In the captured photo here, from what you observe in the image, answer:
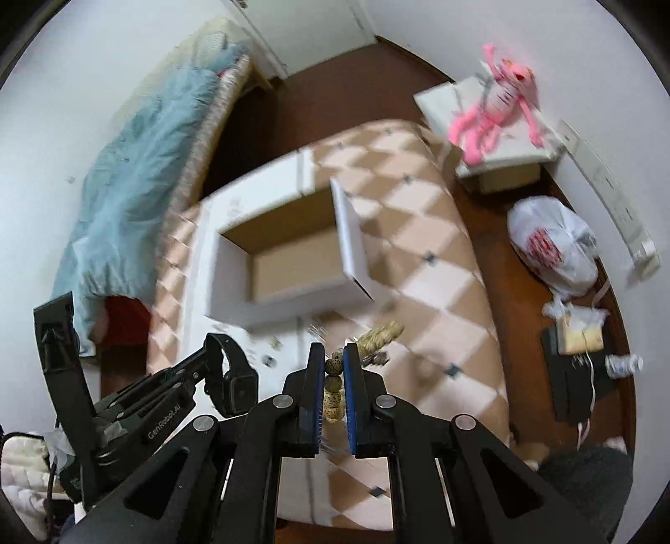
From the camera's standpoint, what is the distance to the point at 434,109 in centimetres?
66.4

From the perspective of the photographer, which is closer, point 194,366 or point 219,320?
point 194,366

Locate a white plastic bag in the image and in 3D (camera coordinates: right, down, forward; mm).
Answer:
[552, 247], at (486, -83, 415)

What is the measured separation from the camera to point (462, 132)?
0.583 meters

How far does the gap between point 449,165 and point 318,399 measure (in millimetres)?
473

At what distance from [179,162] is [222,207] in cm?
39.7

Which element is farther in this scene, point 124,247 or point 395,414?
point 124,247

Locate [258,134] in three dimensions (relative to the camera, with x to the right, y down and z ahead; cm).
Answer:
(-48.9, -98.8, 143.5)

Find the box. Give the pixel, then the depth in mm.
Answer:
(289,260), 340 mm

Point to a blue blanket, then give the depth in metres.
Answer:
[138,176], 0.533 metres

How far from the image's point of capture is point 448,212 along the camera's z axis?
0.273m

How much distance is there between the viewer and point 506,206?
2.146 feet

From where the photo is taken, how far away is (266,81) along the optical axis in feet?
5.510

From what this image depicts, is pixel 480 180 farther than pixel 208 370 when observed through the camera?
Yes

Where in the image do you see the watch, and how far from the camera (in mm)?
(235, 384), 172 mm

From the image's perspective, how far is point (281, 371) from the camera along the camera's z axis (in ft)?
0.948

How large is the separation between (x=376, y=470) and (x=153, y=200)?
742mm

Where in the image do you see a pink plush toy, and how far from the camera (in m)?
(490, 112), 0.527 m

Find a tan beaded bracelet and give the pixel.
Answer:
(335,389)

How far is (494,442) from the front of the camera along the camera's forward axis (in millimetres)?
49

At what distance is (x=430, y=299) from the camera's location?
25.0cm

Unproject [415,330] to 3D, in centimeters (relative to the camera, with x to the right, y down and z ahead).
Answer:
(8.2, 4.6, 24.6)

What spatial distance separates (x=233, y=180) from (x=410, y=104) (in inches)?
40.88
